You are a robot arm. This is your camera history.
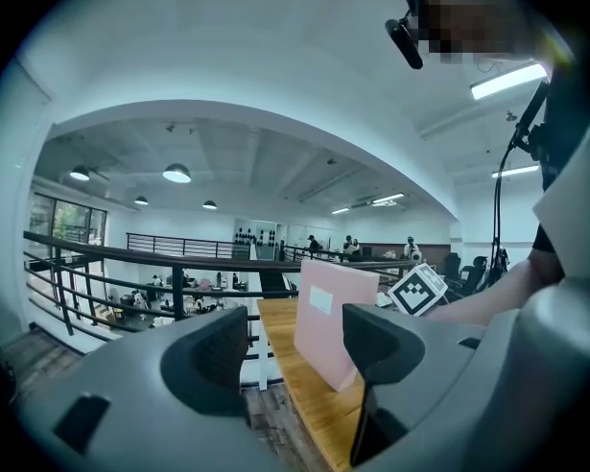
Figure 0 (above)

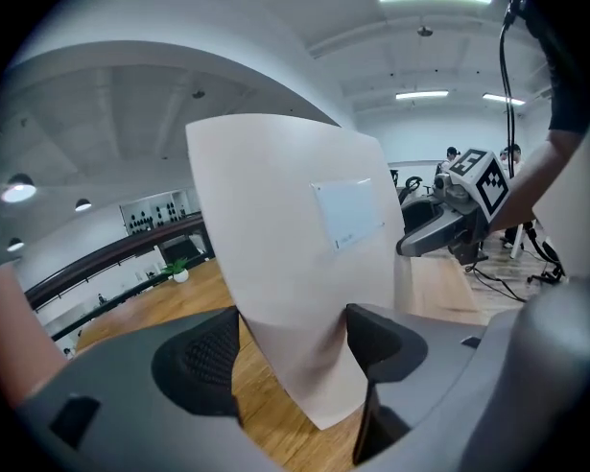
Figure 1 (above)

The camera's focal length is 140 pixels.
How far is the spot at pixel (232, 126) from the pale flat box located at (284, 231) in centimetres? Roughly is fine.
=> About 8 centimetres.
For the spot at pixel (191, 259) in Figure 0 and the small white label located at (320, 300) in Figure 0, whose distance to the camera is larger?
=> The spot at pixel (191, 259) in Figure 0 is further.
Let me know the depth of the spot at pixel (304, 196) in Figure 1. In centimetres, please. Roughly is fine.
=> The spot at pixel (304, 196) in Figure 1 sits about 10 centimetres away.
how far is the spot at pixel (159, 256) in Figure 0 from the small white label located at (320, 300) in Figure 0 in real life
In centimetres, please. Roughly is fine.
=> Best guess: 100 centimetres.
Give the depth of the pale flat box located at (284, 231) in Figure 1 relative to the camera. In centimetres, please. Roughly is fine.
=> Roughly 9 centimetres from the viewpoint.
